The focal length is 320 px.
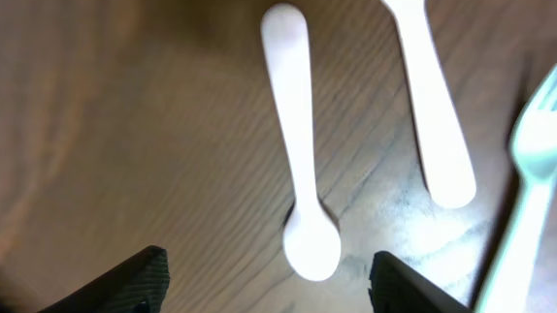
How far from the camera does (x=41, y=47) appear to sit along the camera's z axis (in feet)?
0.591

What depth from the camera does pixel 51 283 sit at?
0.242 metres

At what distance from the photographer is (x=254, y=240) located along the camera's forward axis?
0.202 m

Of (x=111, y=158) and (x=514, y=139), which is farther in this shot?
(x=111, y=158)

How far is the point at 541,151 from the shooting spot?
0.525ft

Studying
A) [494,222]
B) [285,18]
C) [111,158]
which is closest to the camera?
[285,18]

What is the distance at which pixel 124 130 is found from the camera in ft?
0.622

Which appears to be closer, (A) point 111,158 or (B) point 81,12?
(B) point 81,12

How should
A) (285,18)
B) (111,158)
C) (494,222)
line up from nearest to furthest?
1. (285,18)
2. (494,222)
3. (111,158)

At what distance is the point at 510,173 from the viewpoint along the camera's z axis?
16.6 centimetres

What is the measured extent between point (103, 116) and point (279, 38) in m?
0.118

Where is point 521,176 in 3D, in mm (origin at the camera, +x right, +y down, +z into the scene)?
(126, 11, 166)

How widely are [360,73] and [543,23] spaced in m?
0.080

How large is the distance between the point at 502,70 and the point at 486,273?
0.379 ft

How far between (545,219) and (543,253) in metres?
0.021

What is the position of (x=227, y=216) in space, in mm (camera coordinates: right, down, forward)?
(-33, 38, 199)

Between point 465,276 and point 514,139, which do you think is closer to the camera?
point 514,139

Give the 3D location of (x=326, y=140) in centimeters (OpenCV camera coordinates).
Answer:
(2.6, -0.9, 17.4)

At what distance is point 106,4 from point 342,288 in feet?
0.717

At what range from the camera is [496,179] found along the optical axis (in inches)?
6.61

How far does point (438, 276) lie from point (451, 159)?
0.075 metres

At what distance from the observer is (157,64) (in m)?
0.174

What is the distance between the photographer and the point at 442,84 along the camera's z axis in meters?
0.157
